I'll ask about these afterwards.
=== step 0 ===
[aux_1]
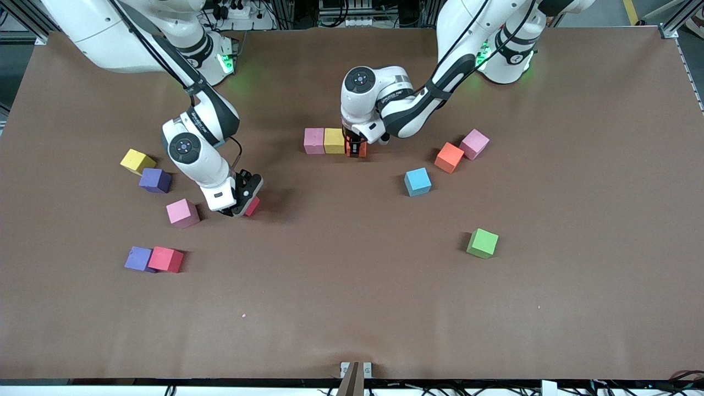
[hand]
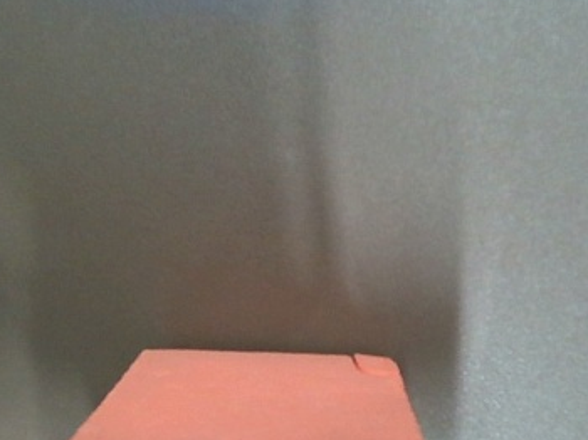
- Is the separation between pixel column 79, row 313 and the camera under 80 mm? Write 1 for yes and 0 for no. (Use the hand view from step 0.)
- 0
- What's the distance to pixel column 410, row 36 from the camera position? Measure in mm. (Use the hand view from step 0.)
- 150 mm
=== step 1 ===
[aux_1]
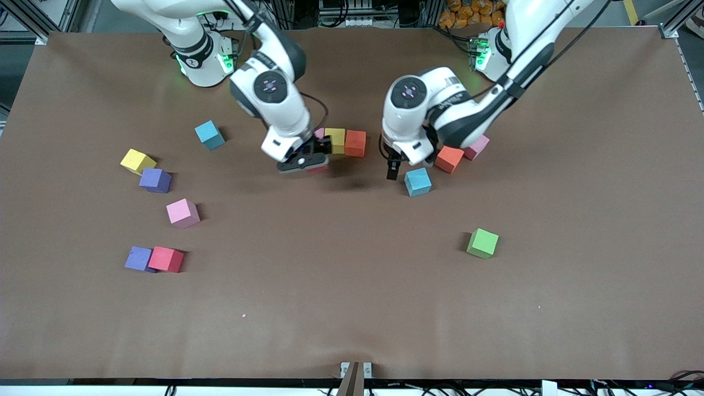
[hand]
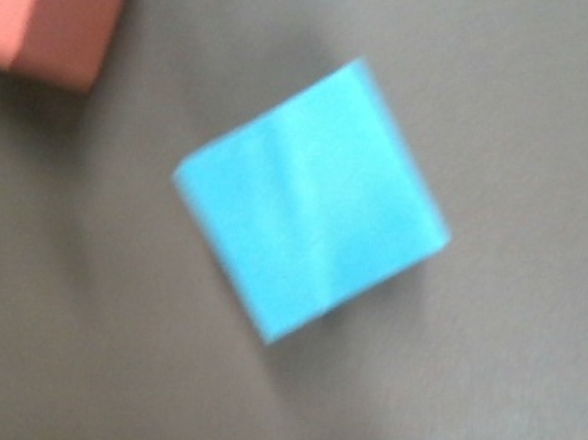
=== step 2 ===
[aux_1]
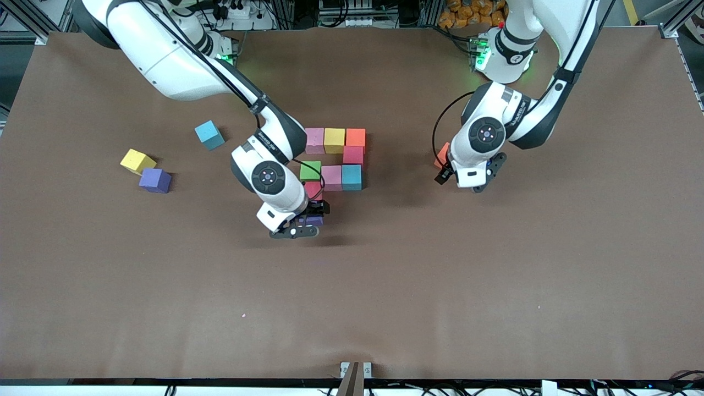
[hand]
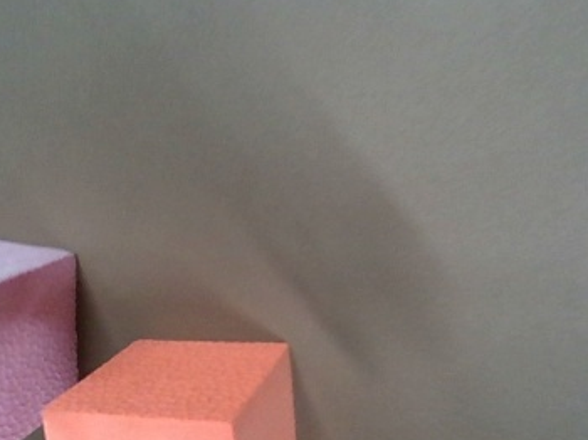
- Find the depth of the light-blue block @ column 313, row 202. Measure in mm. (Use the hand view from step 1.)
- 190 mm
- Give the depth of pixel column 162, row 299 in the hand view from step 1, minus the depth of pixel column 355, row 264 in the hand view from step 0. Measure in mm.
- 100 mm
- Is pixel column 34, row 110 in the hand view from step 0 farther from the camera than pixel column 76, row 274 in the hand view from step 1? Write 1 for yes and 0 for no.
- 0
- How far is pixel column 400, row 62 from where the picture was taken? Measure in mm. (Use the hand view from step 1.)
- 244 mm
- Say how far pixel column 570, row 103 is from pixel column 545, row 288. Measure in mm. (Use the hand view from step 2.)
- 55 mm
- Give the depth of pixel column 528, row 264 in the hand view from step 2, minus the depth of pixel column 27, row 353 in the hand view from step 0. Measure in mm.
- 33 mm
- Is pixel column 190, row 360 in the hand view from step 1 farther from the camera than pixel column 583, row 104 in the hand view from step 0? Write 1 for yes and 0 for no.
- 1
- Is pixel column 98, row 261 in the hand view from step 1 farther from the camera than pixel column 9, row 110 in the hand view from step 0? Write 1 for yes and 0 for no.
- 1
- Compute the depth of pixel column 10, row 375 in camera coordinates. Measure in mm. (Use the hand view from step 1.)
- 263 mm
